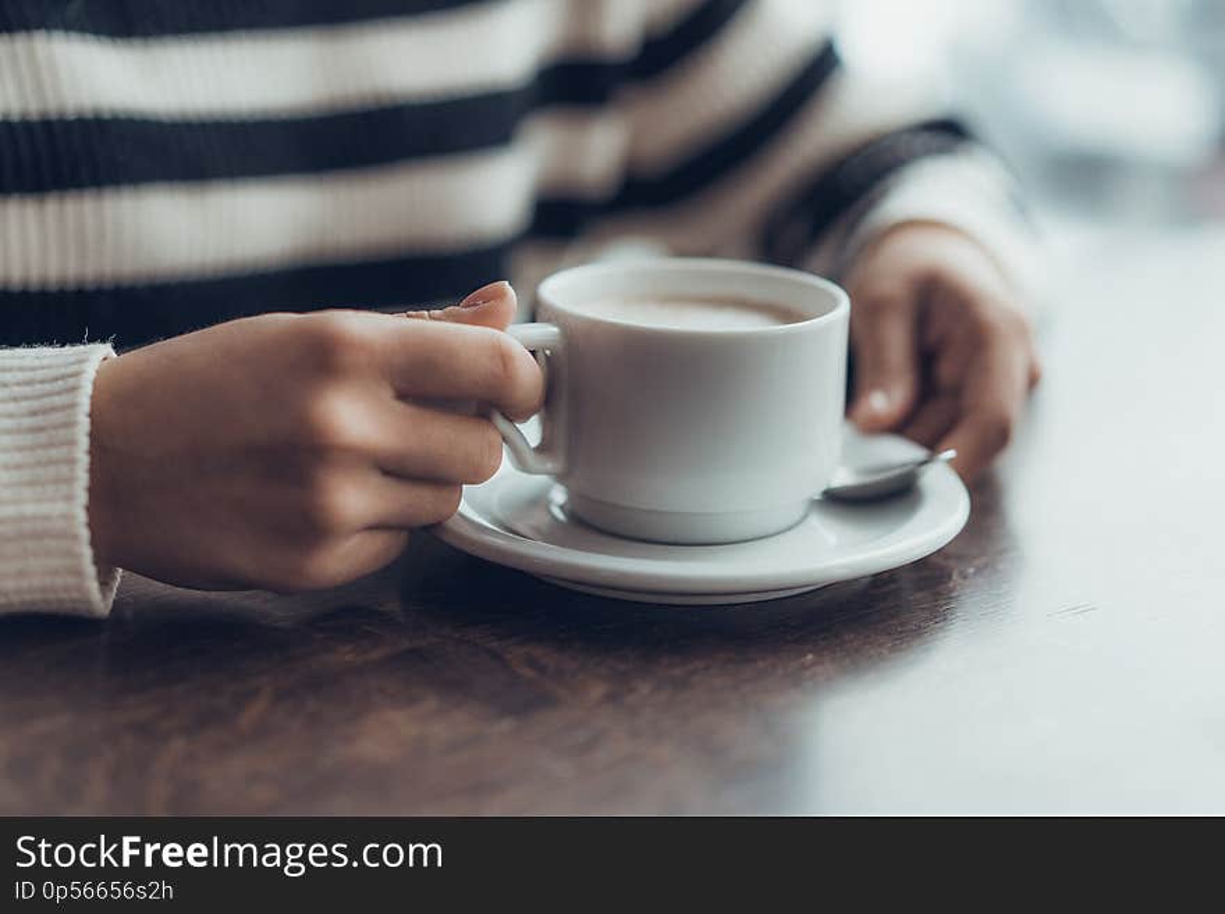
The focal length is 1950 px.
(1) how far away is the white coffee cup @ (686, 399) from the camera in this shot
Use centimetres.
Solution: 53.2
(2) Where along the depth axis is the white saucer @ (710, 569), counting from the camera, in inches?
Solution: 20.1
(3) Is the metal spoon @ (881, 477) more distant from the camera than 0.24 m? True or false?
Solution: True.
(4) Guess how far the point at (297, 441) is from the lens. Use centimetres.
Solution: 50.1
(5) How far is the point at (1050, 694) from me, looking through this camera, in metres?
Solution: 0.493
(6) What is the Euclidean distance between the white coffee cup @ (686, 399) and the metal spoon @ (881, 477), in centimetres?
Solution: 8.4
